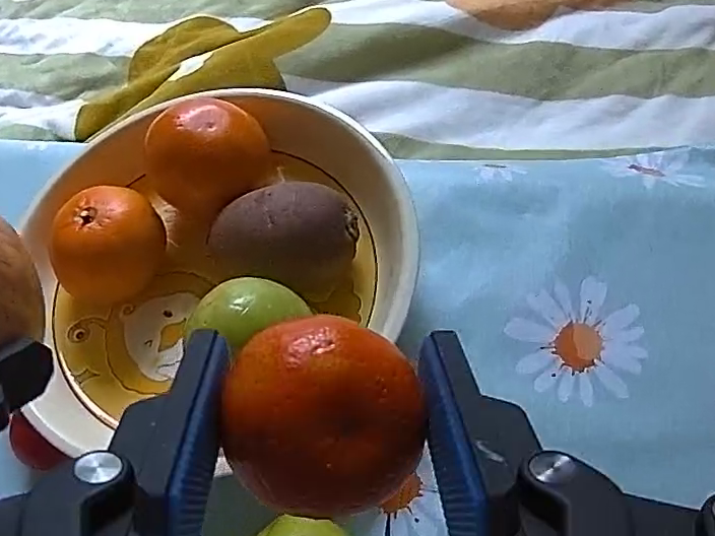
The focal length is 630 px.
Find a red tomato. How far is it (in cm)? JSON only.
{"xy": [31, 446], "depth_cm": 23.5}
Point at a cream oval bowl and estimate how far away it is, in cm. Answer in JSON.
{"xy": [111, 353], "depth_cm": 27.5}
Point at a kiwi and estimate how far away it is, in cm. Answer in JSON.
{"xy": [291, 235], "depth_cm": 25.7}
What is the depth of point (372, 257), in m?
0.28
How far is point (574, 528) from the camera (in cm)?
6.2
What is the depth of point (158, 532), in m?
0.07
